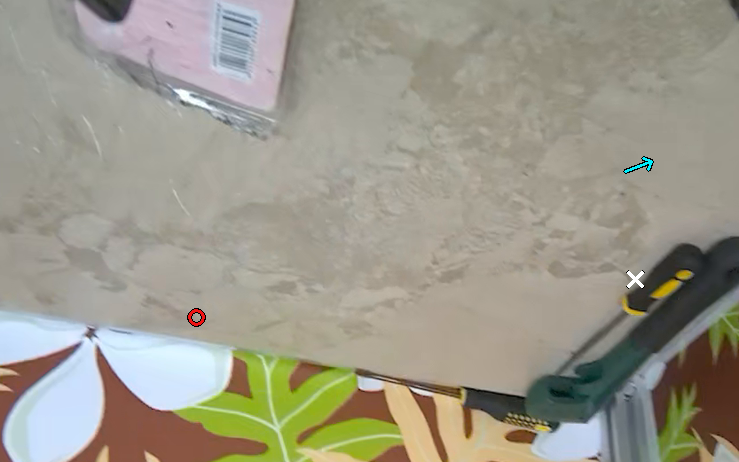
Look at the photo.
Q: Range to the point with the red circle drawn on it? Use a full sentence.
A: The depth at the point with the red circle drawn on it is 0.451 m.
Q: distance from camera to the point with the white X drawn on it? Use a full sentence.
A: The distance between the lens and the point with the white X drawn on it is 0.352 m.
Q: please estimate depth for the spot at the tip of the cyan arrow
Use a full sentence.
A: The range from the camera to the spot at the tip of the cyan arrow is 0.286 m.
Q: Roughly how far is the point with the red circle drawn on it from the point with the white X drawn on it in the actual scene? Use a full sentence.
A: As the crow flies, the point with the red circle drawn on it to the point with the white X drawn on it is 0.309 m.
